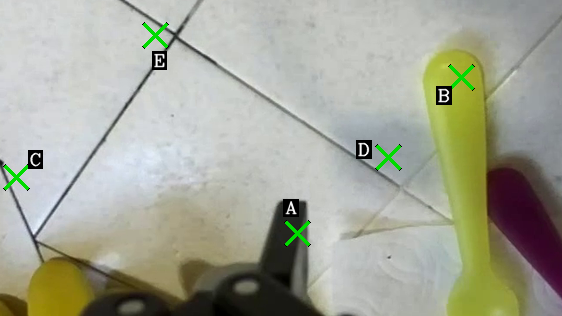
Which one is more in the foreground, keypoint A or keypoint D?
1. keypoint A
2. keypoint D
1.
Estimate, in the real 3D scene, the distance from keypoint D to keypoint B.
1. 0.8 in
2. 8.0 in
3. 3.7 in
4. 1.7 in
4.
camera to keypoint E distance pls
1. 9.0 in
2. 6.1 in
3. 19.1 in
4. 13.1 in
1.
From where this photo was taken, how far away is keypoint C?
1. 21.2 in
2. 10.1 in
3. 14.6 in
2.
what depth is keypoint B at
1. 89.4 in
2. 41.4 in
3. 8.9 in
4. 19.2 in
3.
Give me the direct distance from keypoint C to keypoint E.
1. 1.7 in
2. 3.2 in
2.
